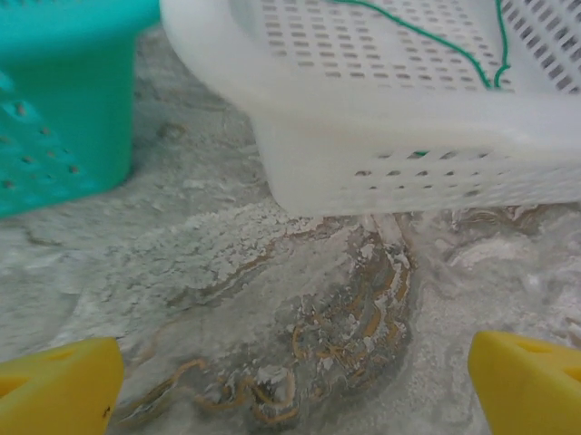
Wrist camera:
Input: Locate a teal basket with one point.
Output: x=64, y=109
